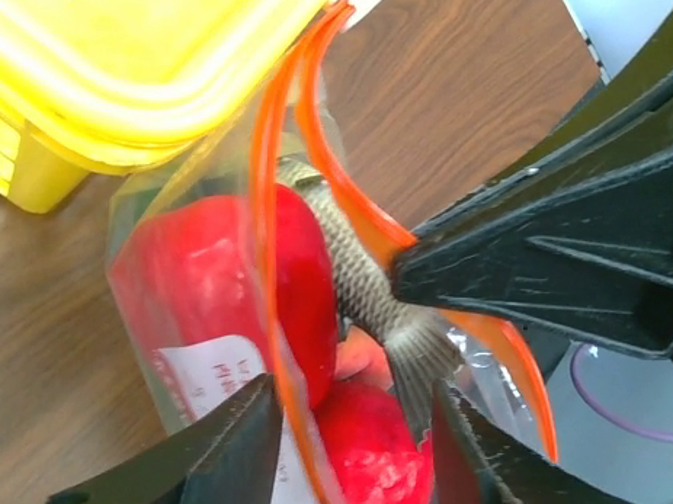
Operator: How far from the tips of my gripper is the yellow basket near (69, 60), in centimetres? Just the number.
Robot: 9.6
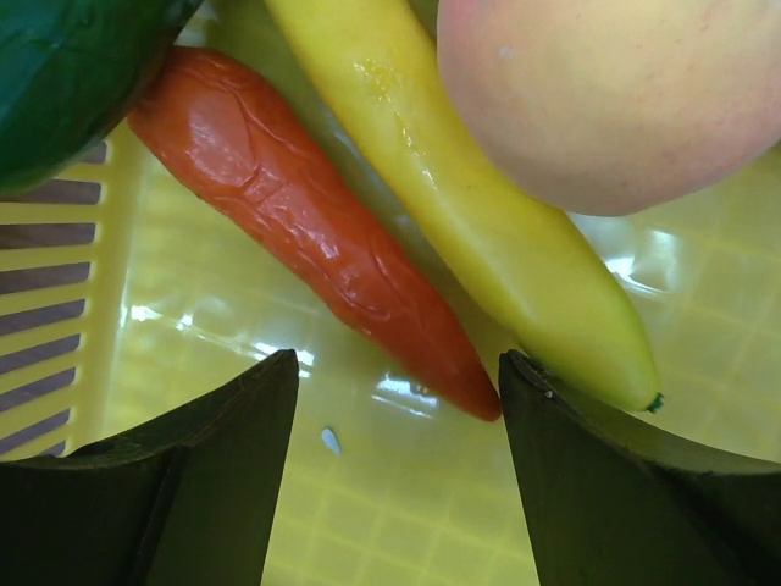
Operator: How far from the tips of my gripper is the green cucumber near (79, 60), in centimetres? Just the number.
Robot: 10.7
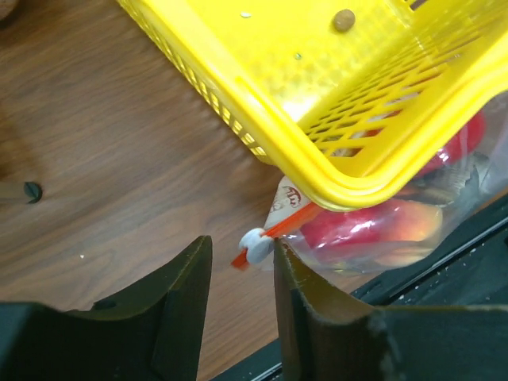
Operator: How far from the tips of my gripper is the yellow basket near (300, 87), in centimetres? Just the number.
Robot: 26.5
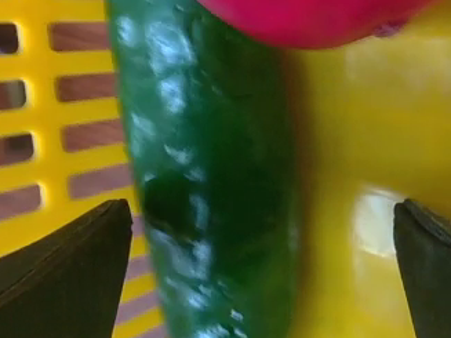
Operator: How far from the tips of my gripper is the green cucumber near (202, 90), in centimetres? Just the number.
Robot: 3.8
